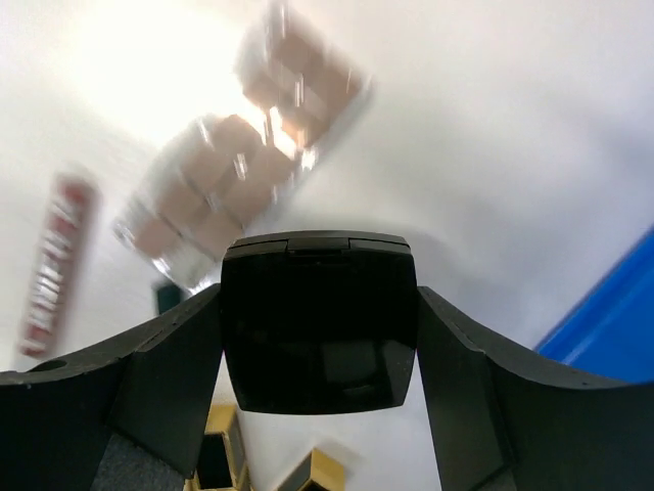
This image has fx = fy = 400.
Q1. Tell which is farther away: the spot at <29, 17> or the spot at <542, 363>.
A1. spot at <29, 17>

Q2. Quick one: depth of the spot at <367, 25> (cm)?
A2. 17.2

Q3. Please report the distance between the lens and the spot at <109, 443>. (Unit: cm)
A3. 7.2

Q4. Where along the depth axis is the spot at <60, 29>, counting from the camera (cm)?
A4. 17.2

Q5. How far do you reckon the spot at <367, 25> is from the spot at <228, 405> (cm)?
A5. 20.1

Q6. Which has the larger distance to the camera, the spot at <228, 405> or the spot at <88, 371>?
A6. spot at <228, 405>

